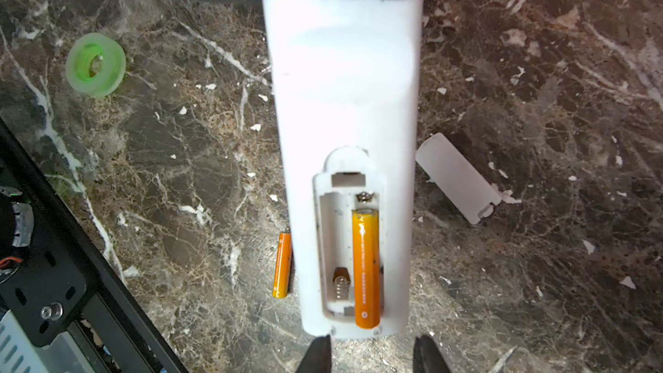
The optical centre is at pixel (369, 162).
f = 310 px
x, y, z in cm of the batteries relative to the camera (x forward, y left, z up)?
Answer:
11.7, 0.1, -3.2
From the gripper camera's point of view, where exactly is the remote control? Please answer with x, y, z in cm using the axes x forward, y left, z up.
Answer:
9.8, 0.8, 2.8
